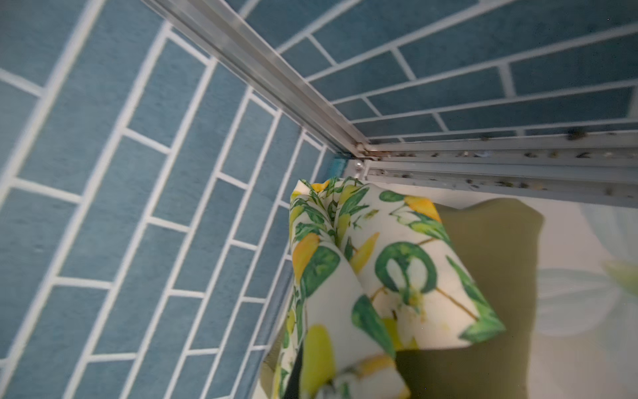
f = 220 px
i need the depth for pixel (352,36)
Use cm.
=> About 18.3cm.
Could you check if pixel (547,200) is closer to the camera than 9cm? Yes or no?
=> No.
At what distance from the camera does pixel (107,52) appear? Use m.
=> About 0.172m.
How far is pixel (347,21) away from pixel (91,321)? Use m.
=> About 0.314m.
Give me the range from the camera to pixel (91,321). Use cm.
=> About 19.3cm.
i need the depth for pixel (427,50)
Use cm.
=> About 16.9cm.
